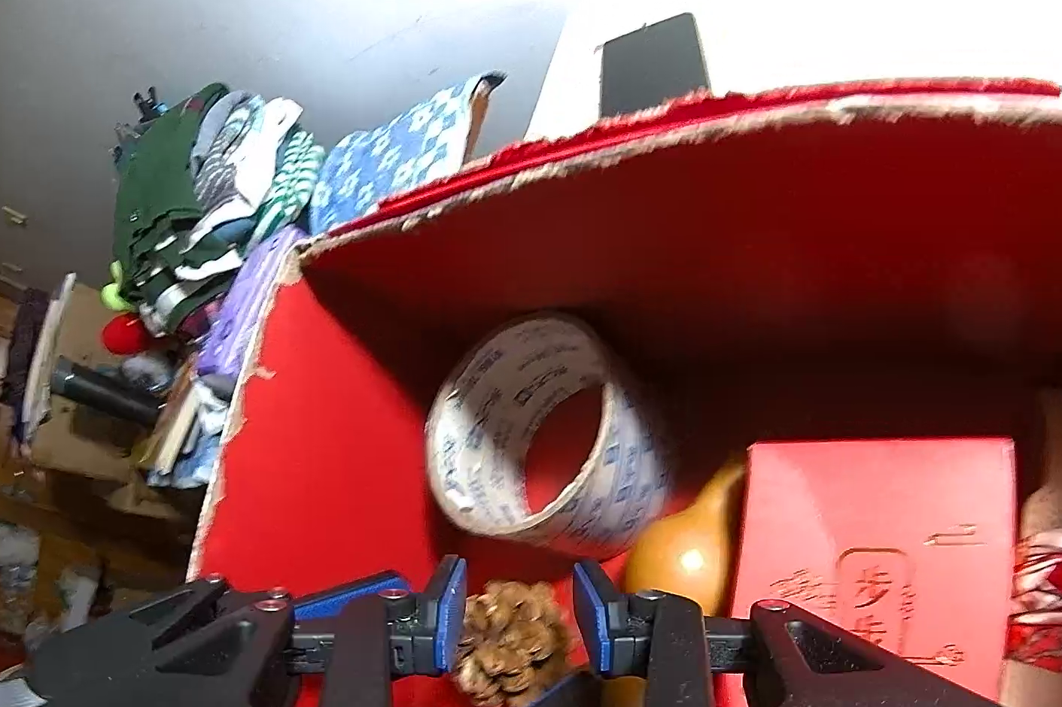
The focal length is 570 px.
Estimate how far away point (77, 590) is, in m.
1.326
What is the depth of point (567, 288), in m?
0.175
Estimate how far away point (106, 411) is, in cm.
63.3
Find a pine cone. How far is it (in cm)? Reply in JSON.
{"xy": [514, 647], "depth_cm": 20.9}
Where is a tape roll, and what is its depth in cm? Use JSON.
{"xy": [548, 432], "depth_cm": 24.3}
